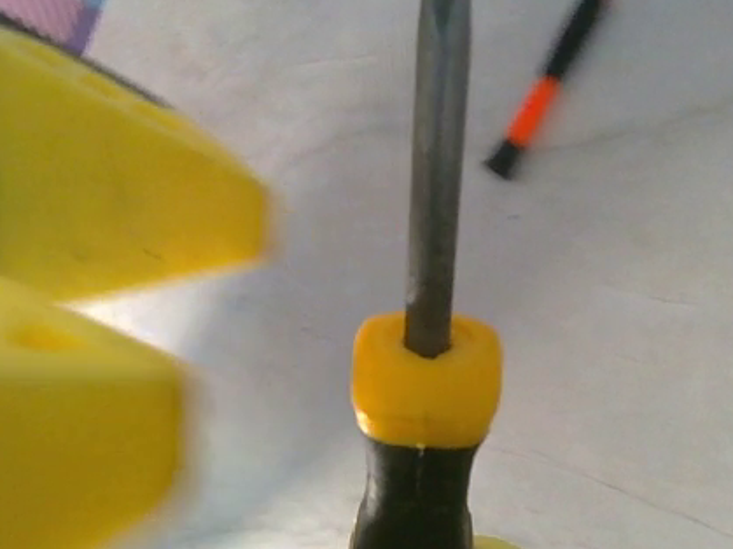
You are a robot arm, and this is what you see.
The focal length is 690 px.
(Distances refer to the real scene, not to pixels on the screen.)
The Euclidean distance from point (684, 138) to point (224, 523) measures 0.321 metres.
Taking point (641, 149) as the reference, point (483, 84) is farther away by 0.053 metres.
Point (641, 149) and point (669, 65) are 0.037 metres apart.
